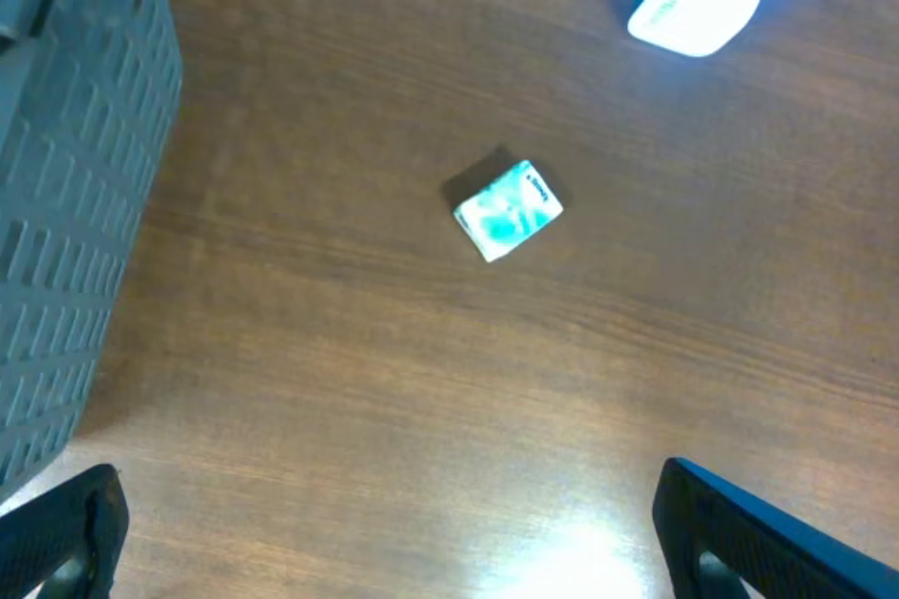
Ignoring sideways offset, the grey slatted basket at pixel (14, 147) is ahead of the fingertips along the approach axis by 146mm.
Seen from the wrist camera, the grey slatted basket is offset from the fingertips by 151mm left.
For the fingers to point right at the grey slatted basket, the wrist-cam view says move up.
